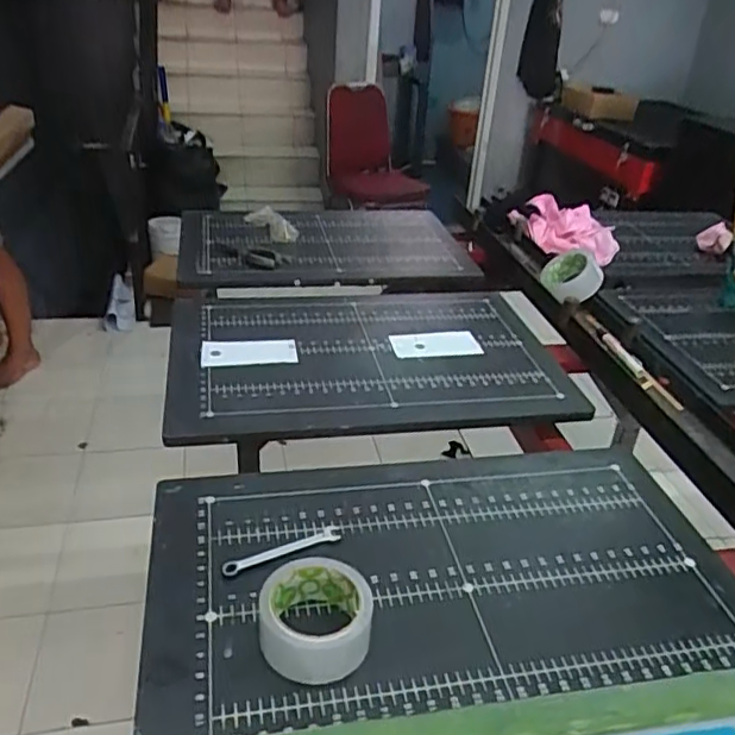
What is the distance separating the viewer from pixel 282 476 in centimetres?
83.0

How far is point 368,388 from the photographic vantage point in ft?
3.311

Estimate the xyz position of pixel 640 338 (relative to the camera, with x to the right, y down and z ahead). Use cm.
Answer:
(45.6, -4.9, 114.2)

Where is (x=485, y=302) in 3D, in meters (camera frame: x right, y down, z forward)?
(0.227, -0.124, 1.313)

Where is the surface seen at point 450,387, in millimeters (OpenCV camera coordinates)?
(124, 30, 1029)

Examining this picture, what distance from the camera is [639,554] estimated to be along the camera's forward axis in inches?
29.38

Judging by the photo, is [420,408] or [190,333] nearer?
[420,408]

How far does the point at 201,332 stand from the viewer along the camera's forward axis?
1.124 metres

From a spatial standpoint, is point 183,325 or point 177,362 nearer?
point 177,362

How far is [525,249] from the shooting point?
160.1 centimetres

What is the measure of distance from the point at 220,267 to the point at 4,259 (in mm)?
1569

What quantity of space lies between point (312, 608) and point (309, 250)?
39.42 inches

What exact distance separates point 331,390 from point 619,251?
3.119 ft

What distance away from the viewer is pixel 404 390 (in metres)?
1.020

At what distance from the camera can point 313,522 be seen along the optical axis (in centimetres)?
75.8

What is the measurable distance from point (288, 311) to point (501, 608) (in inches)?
27.46

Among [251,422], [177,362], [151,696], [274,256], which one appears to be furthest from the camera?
[274,256]

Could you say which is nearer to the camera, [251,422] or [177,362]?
[251,422]

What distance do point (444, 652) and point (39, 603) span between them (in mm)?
1441

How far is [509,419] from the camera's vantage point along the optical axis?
979 millimetres

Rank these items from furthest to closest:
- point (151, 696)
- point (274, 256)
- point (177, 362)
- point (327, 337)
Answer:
point (274, 256) > point (327, 337) > point (177, 362) > point (151, 696)

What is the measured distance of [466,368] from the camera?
1085 mm

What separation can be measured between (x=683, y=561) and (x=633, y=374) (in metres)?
0.434
